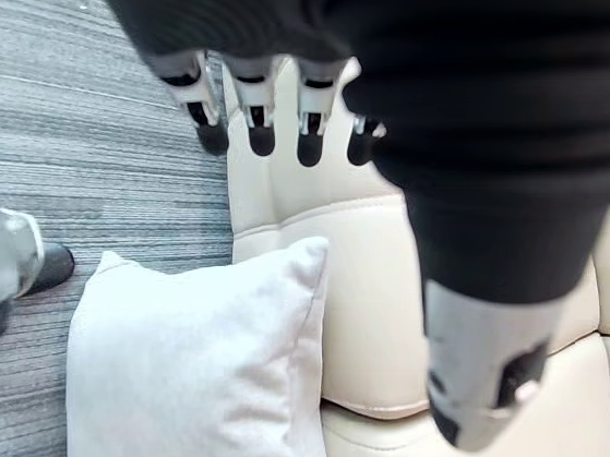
Could you estimate how far the cushion at [186, 368] is from the camera? Reply in plain English.
Answer:
Its depth is about 23.4cm.
distance camera the spot at pixel [164, 296]
Reply in plain English.
Answer:
Estimated at 27.9cm.
Can you tell how far the spot at pixel [208, 156] is from the camera? Reply in plain English.
Answer:
Around 51.3cm.
What's the distance to the spot at pixel [486, 369] from the camera position? Reply in plain English.
Answer:
I'd say 6.2cm.
